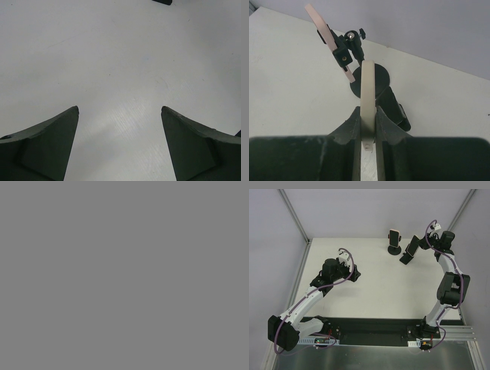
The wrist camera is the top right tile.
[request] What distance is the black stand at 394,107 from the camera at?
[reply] 9.7 inches.
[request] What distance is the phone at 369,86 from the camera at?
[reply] 5.0 inches.
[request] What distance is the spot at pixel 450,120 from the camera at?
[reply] 13.3 inches.
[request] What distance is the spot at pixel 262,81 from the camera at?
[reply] 19.3 inches.
